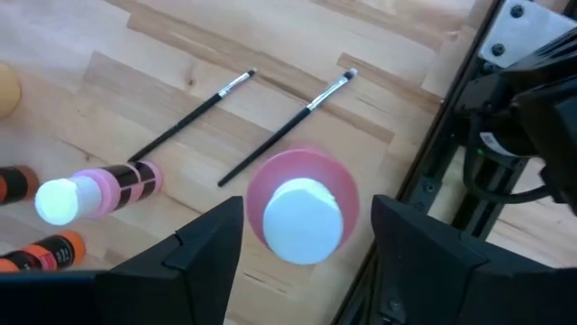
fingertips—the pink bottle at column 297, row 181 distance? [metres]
0.013
